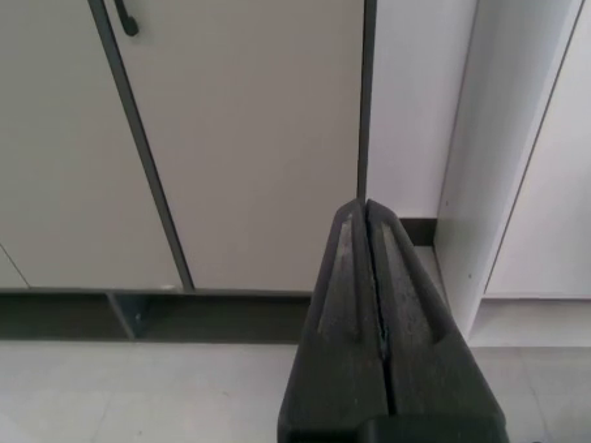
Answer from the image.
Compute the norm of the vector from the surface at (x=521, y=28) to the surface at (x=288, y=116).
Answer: 0.226 m.
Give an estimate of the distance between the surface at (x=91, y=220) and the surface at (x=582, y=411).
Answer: 0.606 m.
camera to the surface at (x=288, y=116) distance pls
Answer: 0.372 m.
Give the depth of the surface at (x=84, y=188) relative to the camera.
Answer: 0.438 m.
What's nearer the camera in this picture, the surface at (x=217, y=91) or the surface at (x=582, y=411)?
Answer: The surface at (x=217, y=91).
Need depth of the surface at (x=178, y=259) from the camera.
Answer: 0.487 m.
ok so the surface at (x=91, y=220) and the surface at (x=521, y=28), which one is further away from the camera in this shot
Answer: The surface at (x=91, y=220).
